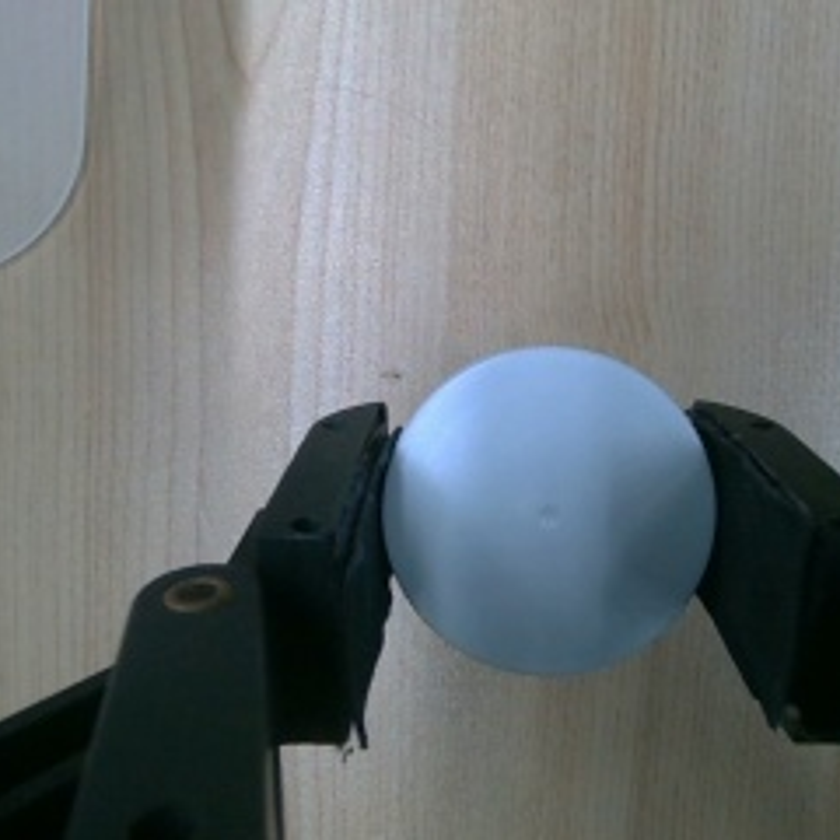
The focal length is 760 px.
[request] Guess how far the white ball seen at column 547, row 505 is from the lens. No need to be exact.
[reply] 8 centimeters.
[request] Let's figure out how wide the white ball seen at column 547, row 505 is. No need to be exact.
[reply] 4 centimeters.
